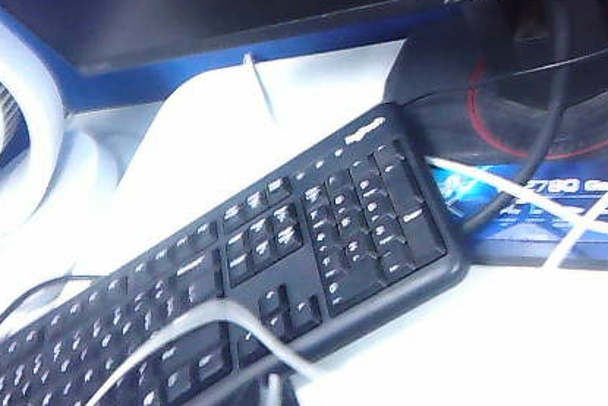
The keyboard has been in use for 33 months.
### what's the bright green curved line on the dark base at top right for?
That line is red, not green; its purpose isn't clear.

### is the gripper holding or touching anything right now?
I can't clearly see a gripper holding or touching anything in this view.

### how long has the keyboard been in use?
33 months

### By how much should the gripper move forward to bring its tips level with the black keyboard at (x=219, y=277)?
25.9 centimetres

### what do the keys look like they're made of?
Plastic

